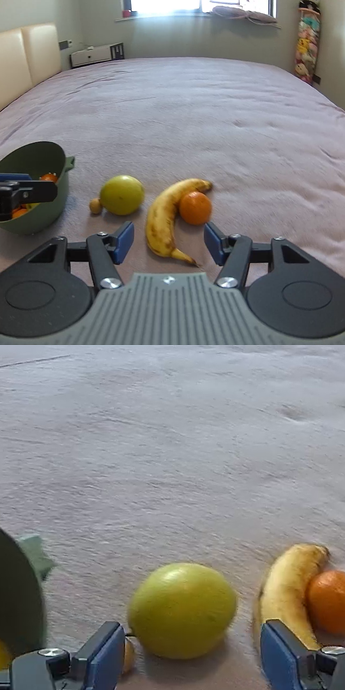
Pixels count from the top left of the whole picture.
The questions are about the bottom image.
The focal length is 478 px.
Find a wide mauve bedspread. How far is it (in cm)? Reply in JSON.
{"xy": [157, 399], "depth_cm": 58.1}
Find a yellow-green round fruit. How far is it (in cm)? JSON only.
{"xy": [181, 610], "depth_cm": 28.7}
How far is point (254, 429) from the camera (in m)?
0.550
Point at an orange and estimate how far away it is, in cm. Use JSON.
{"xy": [338, 603], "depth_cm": 32.5}
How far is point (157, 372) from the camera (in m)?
0.643
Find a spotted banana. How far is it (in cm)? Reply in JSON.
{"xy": [282, 590], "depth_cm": 33.1}
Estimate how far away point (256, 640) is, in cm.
32.1
